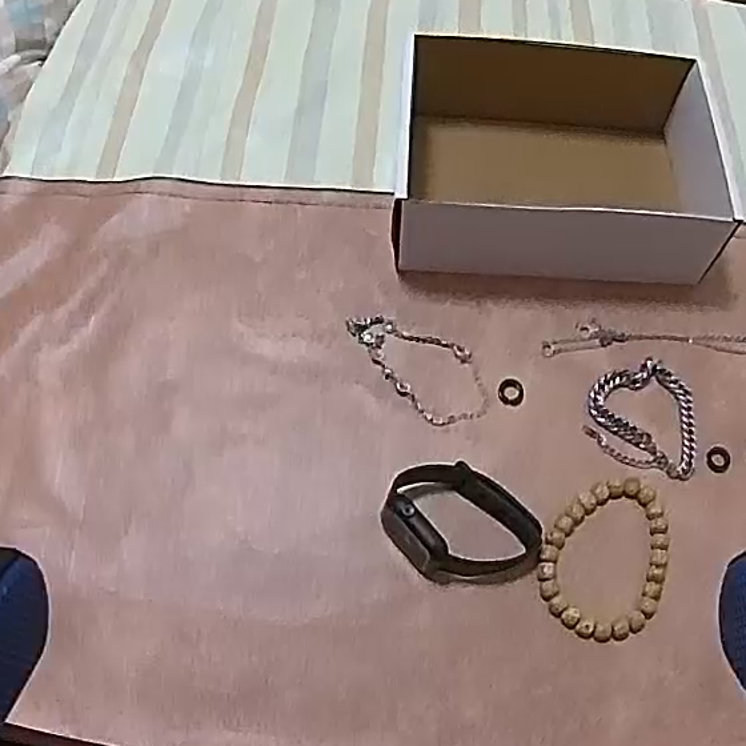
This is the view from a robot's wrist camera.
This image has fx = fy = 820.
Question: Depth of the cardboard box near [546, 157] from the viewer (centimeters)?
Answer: 48.6 cm

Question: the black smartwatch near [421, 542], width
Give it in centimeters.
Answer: 7.4 cm

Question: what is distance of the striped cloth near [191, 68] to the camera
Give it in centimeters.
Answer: 52.0 cm

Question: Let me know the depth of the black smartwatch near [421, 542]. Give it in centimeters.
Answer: 36.5 cm

